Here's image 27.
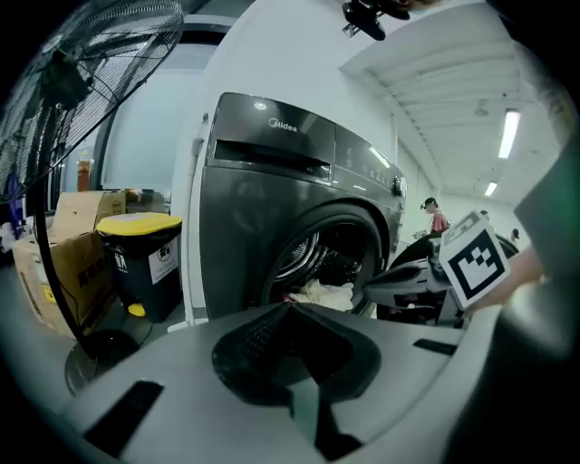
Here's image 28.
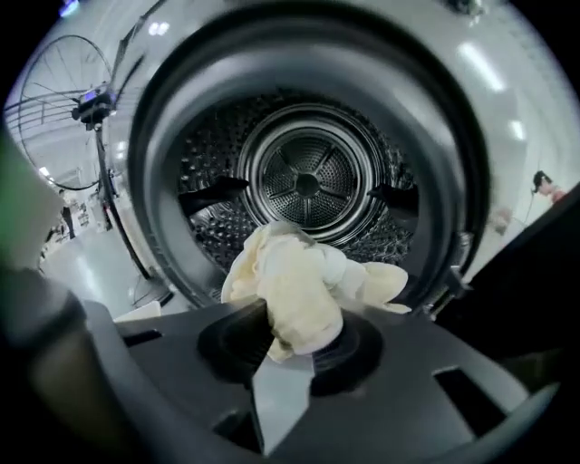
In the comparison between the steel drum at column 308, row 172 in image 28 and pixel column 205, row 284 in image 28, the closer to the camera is pixel column 205, row 284 in image 28.
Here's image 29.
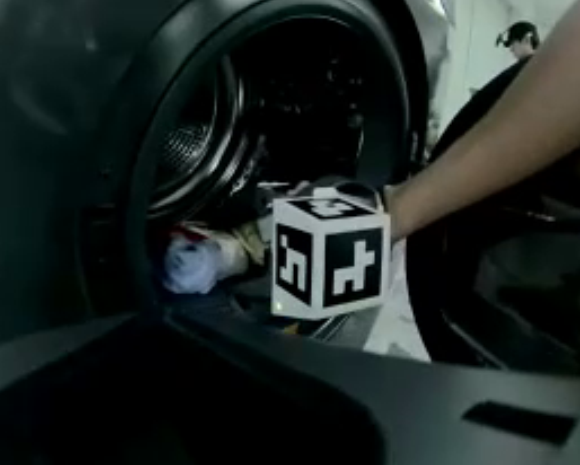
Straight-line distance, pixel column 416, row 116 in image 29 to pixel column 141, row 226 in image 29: 0.395 meters.
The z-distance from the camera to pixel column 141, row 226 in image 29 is 0.236 meters.
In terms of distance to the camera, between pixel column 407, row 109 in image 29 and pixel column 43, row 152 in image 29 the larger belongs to pixel column 407, row 109 in image 29.
